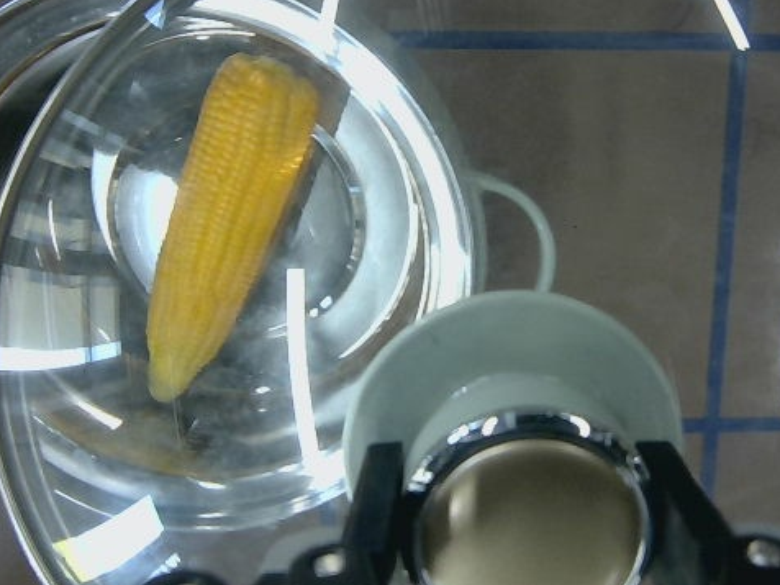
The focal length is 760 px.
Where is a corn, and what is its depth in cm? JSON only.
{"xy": [253, 138], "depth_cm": 33.3}
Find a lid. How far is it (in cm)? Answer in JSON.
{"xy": [751, 194], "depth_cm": 44.8}
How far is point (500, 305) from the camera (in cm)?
14.7
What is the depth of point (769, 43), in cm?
43.2
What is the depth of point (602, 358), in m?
0.148
